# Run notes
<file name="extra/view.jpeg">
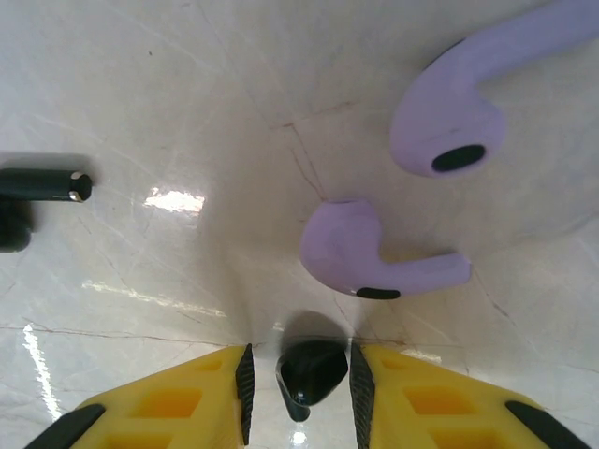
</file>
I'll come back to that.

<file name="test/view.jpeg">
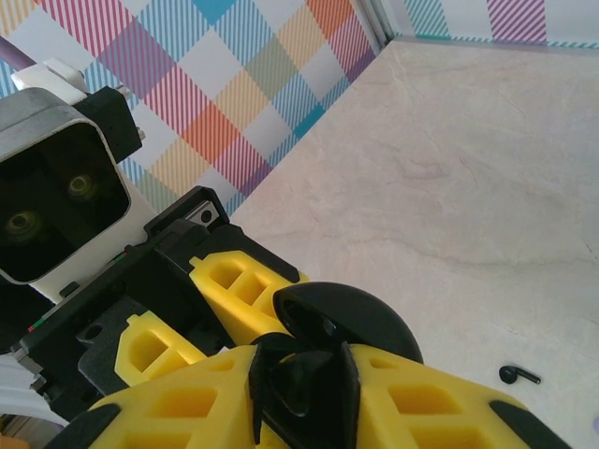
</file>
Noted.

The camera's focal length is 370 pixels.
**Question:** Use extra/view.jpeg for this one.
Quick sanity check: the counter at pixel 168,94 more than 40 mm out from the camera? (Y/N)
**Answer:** Y

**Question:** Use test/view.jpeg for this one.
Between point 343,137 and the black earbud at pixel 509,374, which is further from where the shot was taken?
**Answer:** point 343,137

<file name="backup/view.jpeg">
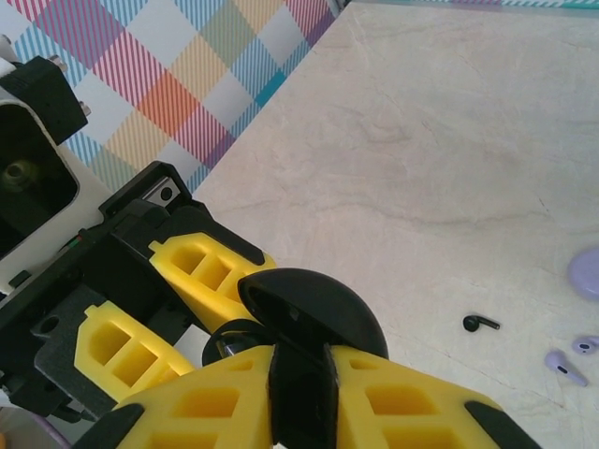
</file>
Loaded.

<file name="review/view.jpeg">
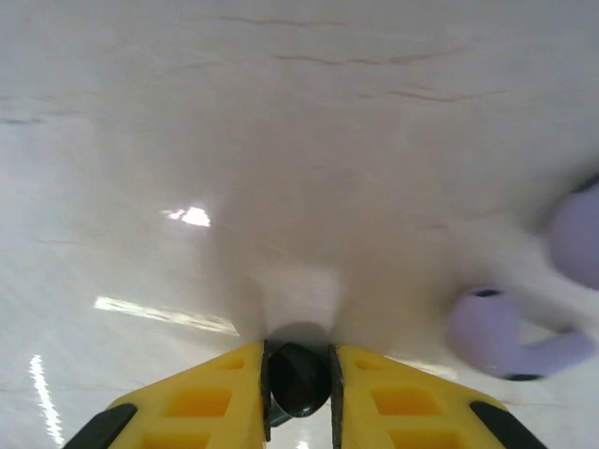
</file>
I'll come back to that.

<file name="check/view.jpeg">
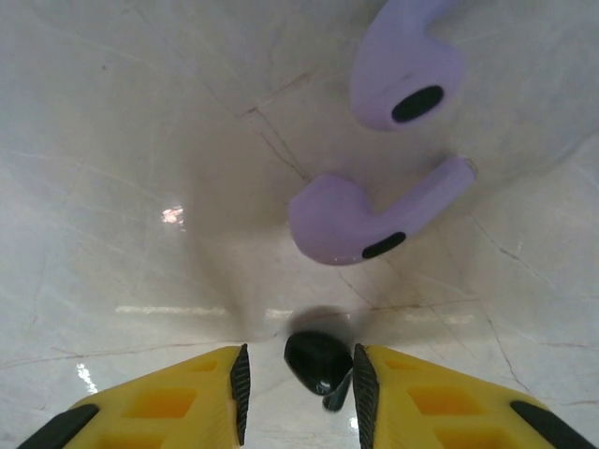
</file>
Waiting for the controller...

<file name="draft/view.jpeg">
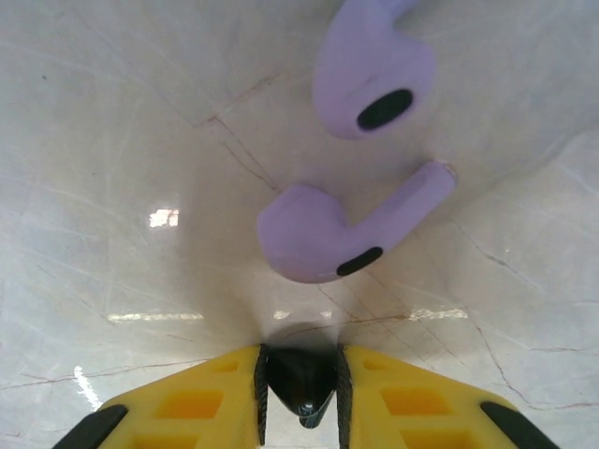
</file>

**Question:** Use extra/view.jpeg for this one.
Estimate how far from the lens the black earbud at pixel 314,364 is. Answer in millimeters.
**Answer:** 88

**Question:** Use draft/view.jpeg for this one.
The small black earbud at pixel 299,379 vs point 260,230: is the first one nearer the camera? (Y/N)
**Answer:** N

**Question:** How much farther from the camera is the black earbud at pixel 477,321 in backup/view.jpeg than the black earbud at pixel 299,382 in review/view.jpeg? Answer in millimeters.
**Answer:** 285

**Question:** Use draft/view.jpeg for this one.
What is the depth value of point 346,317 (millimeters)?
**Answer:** 83

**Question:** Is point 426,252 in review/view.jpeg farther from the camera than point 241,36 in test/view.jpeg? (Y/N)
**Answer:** N

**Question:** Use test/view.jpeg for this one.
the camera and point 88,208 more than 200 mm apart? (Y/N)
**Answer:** N

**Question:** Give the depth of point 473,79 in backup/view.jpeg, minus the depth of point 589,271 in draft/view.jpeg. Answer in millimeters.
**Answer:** 436

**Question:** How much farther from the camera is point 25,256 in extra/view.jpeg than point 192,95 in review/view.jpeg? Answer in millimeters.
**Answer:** 27

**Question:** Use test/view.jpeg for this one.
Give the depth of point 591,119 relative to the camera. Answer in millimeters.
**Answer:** 441

